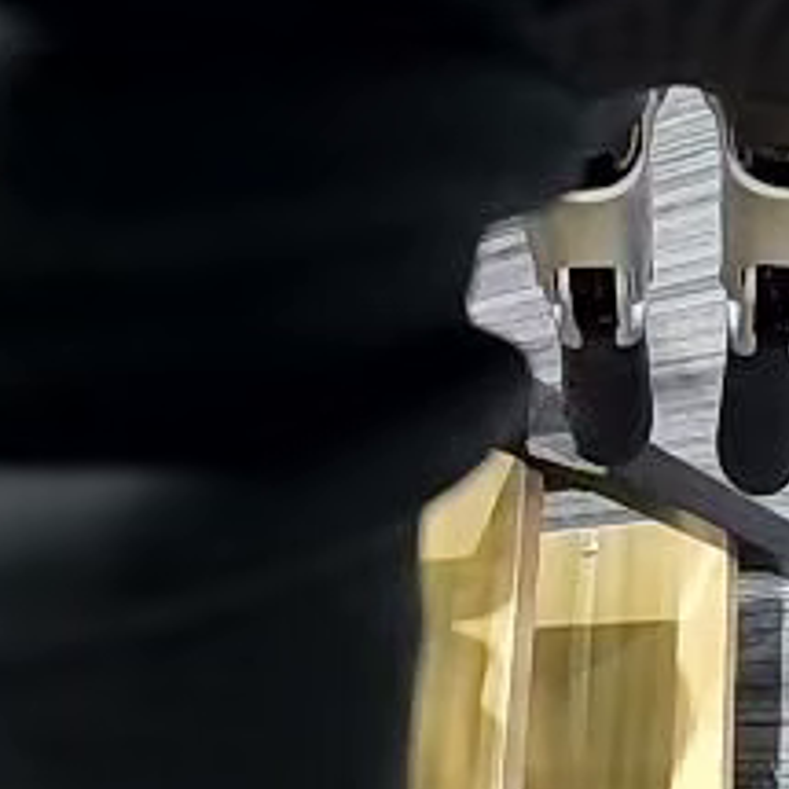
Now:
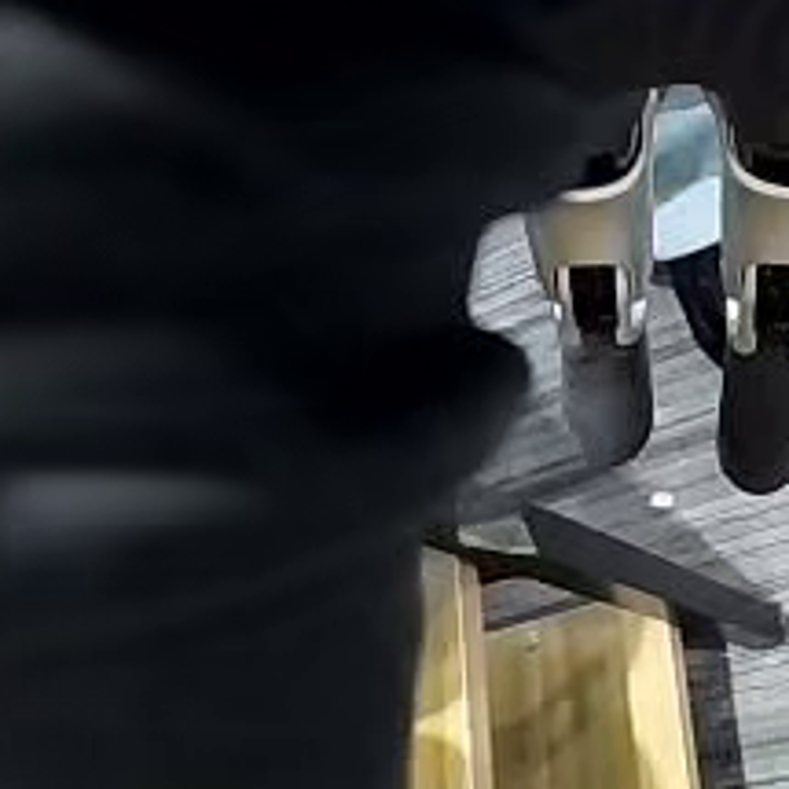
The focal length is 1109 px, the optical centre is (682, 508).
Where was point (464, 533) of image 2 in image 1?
[530, 443]
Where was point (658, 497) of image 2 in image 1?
hidden
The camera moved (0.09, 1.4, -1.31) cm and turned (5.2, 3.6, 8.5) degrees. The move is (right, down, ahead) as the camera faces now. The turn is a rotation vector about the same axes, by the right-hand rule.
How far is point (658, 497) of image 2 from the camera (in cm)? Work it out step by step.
Same point in image 1: hidden, so can't triangulate
Estimated depth ≈ 75.8 cm
